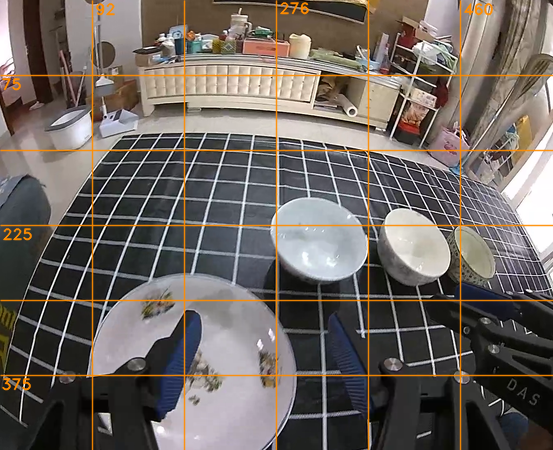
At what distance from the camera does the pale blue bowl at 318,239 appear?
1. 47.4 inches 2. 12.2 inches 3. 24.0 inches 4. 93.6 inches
2
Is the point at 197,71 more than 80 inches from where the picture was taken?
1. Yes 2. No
2
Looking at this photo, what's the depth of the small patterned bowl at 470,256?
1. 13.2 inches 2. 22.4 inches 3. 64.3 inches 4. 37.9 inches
1
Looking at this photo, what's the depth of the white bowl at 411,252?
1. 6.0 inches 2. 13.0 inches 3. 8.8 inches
2
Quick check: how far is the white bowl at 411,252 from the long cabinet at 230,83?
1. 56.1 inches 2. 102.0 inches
1
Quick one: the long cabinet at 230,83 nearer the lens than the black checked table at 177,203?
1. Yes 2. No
2
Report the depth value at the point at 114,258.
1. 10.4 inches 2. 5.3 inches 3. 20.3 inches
1
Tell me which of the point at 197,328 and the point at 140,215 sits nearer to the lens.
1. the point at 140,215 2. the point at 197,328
2
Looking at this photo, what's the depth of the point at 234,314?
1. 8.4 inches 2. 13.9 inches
1
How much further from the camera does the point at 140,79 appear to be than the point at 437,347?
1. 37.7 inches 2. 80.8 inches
1
